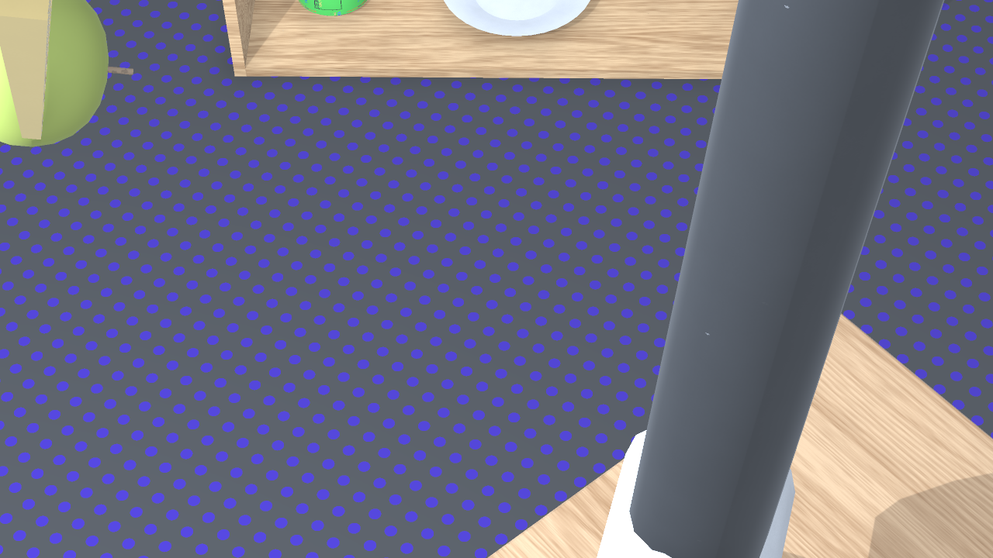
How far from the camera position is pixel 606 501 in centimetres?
106.7

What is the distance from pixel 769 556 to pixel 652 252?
109.1cm

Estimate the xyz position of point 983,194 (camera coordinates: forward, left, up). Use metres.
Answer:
(2.015, -0.512, 0.089)

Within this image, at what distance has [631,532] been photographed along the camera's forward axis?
885 millimetres

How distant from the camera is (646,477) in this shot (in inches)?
33.36

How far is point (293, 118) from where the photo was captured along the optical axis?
209.6 cm

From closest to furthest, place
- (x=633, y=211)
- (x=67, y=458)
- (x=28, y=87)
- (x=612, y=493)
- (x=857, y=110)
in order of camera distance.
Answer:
1. (x=857, y=110)
2. (x=28, y=87)
3. (x=612, y=493)
4. (x=67, y=458)
5. (x=633, y=211)

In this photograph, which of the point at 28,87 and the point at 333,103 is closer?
the point at 28,87

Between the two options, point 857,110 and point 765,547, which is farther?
point 765,547

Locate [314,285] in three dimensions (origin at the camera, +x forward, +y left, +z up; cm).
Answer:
(194.7, 18.5, -0.7)

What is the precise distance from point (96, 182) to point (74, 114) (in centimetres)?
131.2

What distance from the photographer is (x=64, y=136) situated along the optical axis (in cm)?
76.6

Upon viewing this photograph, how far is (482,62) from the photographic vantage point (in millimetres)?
2129

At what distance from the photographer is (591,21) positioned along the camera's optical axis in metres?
2.168

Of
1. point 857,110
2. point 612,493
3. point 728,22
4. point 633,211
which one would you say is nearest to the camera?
point 857,110

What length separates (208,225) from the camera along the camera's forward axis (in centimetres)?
200.0

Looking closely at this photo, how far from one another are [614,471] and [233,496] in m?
0.781

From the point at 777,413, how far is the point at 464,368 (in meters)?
1.119

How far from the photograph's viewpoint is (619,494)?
915mm

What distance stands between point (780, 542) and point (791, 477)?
0.112 feet

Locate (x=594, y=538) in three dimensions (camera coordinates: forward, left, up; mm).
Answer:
(1052, -54, -143)

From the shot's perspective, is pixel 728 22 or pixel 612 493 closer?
pixel 612 493

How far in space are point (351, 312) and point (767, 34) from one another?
4.370 feet
